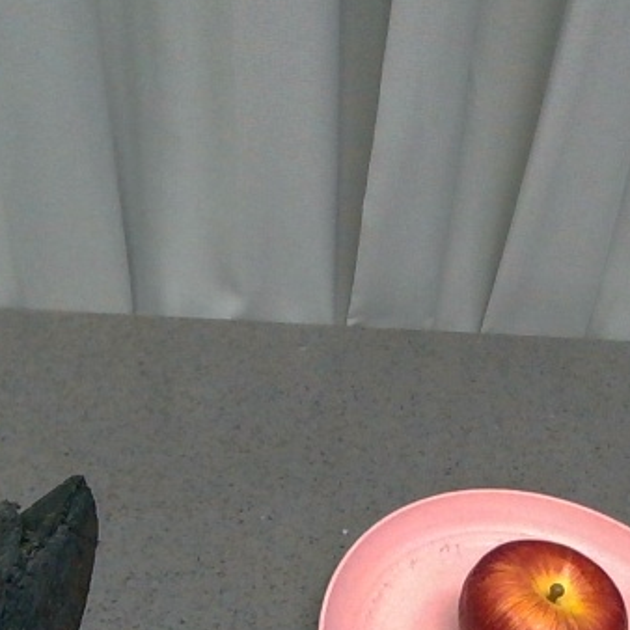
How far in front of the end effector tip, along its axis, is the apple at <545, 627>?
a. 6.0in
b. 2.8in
a
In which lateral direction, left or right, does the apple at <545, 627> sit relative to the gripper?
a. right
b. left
a
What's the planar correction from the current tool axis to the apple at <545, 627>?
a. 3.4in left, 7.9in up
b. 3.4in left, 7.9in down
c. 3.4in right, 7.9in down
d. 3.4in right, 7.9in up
c
